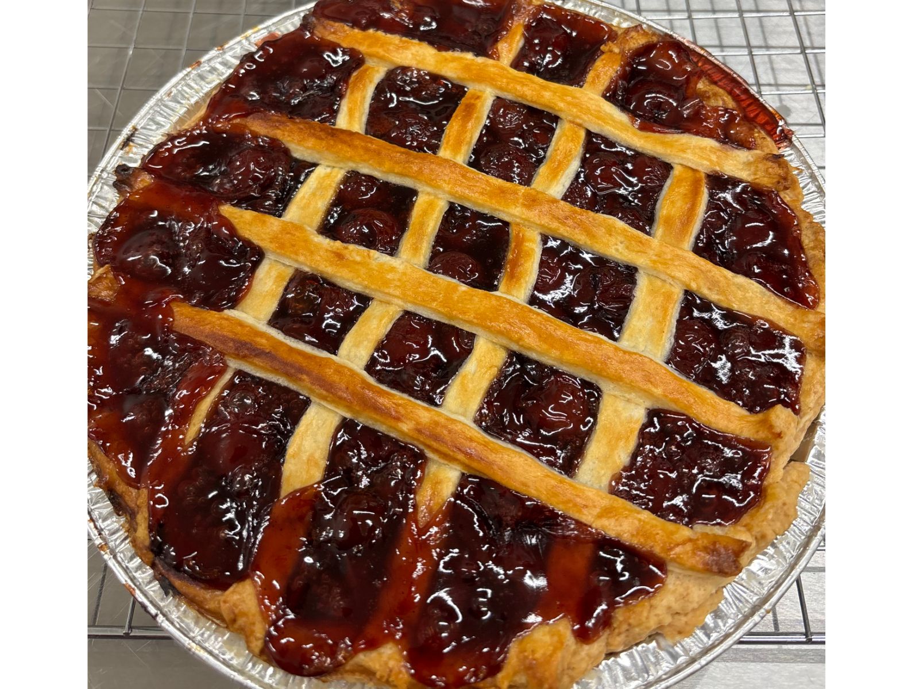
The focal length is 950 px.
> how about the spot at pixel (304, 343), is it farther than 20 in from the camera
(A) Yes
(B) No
(B)
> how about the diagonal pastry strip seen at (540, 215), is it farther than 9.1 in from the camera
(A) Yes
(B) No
(A)
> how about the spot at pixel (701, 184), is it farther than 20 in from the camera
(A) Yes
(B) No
(B)
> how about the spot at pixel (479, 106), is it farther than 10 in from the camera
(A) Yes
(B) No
(A)
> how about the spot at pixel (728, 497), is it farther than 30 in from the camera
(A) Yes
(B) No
(B)
